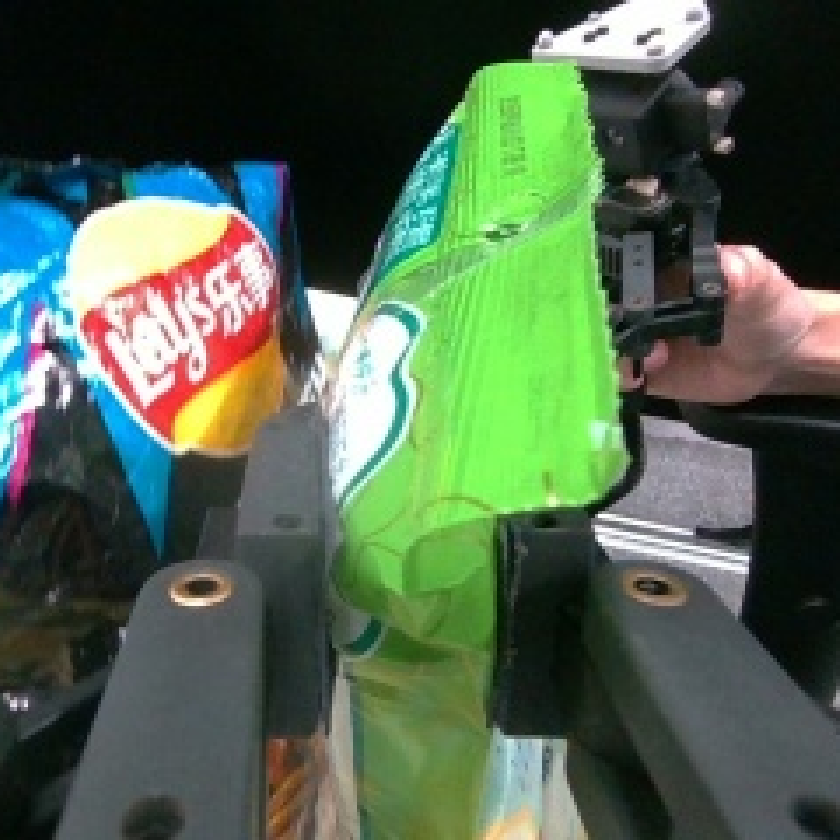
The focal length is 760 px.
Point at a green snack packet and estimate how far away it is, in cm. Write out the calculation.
Pixel: (477, 439)
Edges: (330, 449), (624, 449)
Span in pixels = 624 - 330 = 294 px
Physical span ~ 3.3 cm
Distance = focal length * physical span / span in pixels = 760 * 3.3 / 294 = 8.5 cm
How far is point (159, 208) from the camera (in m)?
0.155
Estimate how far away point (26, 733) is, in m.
0.064
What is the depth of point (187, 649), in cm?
6.3
